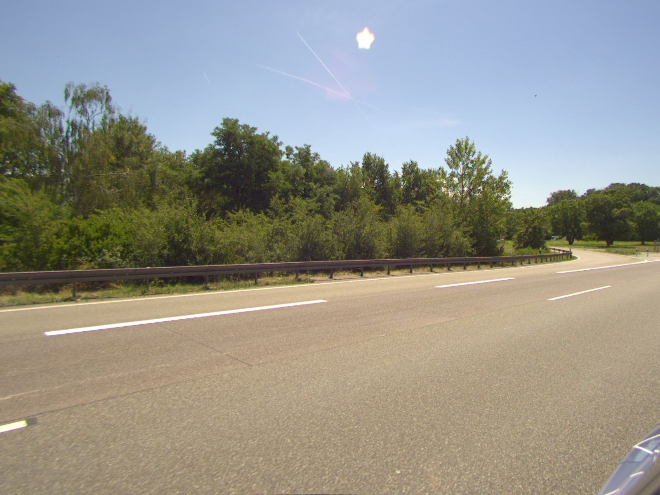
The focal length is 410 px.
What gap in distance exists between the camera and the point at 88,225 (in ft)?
45.9

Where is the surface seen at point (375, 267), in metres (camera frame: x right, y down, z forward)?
(2.55, 1.07, 23.02)

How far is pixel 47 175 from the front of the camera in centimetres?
2465

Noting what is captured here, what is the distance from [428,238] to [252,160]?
1793cm

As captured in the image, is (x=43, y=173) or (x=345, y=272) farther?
(x=43, y=173)

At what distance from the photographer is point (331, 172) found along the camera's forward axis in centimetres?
4240

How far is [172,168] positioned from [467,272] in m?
34.4

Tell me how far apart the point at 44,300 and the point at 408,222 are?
19.6 m

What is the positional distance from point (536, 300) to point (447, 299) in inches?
88.4

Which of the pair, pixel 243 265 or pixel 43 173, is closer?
pixel 243 265

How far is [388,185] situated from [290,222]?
37.4 metres

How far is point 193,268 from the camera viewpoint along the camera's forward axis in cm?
1322

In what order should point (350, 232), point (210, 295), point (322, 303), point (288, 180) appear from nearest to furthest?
1. point (322, 303)
2. point (210, 295)
3. point (350, 232)
4. point (288, 180)

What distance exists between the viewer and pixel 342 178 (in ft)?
150

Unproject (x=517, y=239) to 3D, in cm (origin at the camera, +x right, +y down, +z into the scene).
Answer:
(2813, -123, 6221)

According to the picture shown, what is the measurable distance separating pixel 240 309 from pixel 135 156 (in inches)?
1027

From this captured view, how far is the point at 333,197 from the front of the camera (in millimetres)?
42653

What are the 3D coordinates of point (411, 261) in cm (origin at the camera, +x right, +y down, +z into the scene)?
(422, 69, 2146)

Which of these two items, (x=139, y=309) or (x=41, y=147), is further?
(x=41, y=147)

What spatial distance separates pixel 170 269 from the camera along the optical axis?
12677 millimetres

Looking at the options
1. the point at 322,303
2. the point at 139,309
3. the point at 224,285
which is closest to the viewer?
the point at 139,309

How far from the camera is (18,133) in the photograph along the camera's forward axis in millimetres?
23974

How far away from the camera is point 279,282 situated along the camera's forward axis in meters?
15.1
